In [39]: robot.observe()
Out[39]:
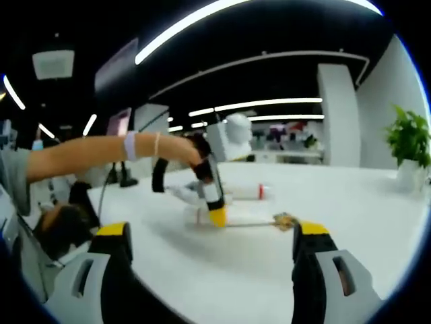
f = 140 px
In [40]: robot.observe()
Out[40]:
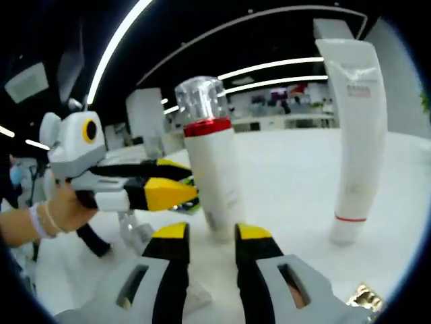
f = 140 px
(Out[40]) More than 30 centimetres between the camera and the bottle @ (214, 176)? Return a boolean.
False
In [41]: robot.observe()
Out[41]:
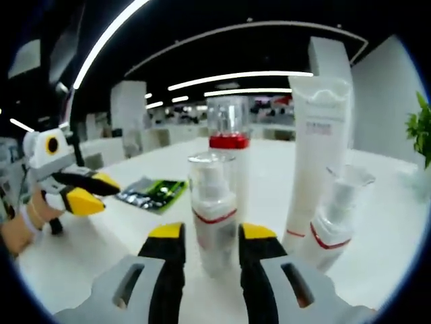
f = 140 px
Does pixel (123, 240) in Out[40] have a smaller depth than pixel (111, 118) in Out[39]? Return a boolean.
True
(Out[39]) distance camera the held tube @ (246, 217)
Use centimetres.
30.1
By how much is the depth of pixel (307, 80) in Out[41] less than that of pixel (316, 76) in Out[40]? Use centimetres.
295.1
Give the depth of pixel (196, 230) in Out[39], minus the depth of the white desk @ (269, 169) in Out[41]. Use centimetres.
-13.7
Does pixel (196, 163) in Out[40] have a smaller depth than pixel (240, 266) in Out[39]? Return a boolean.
True
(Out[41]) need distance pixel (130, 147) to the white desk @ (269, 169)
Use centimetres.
346.5
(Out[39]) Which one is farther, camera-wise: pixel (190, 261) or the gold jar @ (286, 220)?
gold jar @ (286, 220)
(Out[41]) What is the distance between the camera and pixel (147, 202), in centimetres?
25.4
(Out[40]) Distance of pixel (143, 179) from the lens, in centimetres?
11.6
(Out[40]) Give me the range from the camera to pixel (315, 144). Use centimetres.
40.5
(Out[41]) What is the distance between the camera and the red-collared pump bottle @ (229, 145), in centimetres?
12.5
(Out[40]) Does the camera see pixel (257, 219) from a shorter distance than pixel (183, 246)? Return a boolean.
False
